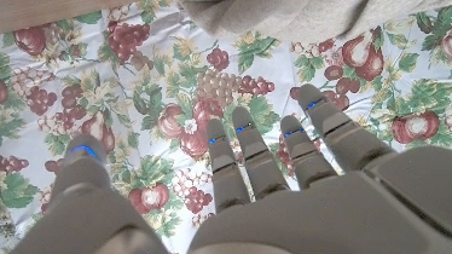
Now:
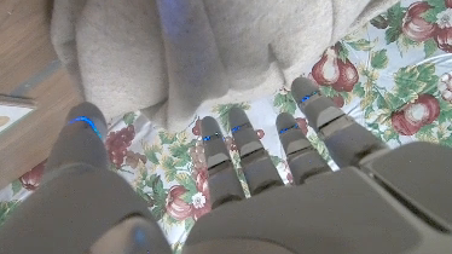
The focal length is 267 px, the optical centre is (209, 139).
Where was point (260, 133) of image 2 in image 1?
[271, 86]
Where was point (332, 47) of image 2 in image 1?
[372, 31]
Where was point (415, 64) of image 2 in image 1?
[436, 80]
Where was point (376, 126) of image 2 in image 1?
[377, 123]
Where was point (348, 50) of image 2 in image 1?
[385, 40]
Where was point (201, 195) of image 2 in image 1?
[195, 122]
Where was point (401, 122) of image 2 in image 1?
[400, 129]
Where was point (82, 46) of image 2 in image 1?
out of view
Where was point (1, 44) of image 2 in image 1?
out of view
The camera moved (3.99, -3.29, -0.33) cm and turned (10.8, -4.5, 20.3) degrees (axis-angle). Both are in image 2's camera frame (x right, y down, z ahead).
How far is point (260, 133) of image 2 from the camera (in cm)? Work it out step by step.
Match in image 1: (271, 86)
Lens distortion: small, but non-square pixels can throw off triangulation
Estimated depth ≈ 55.7 cm
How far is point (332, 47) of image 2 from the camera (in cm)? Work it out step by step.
Match in image 1: (372, 31)
Lens distortion: small, but non-square pixels can throw off triangulation
Estimated depth ≈ 54.4 cm
